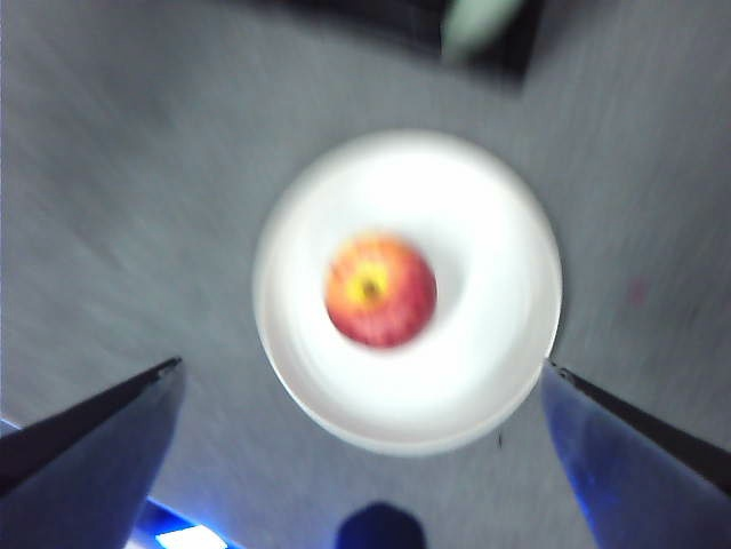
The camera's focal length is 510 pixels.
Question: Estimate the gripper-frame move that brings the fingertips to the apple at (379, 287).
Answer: 0.1 inches right, 1.9 inches down, 6.6 inches forward

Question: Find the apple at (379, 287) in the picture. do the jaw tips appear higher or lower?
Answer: lower

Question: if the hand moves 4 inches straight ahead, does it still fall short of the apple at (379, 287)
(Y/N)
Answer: Y

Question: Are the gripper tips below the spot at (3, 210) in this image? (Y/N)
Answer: Y

